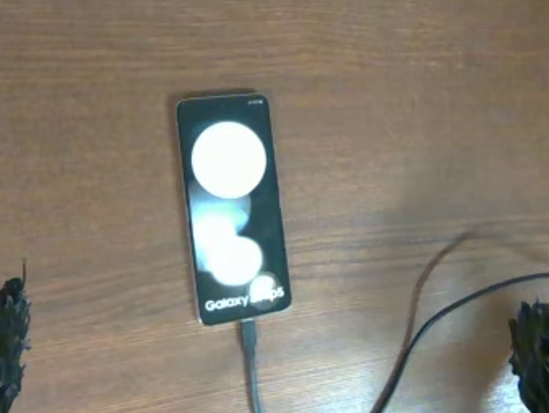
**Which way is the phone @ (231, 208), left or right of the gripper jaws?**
Left

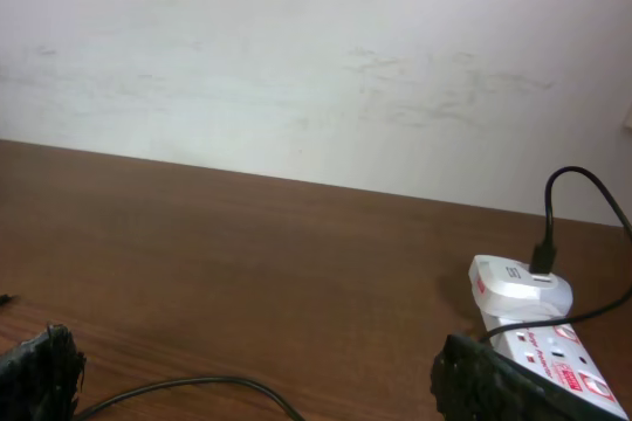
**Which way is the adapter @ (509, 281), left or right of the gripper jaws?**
Right

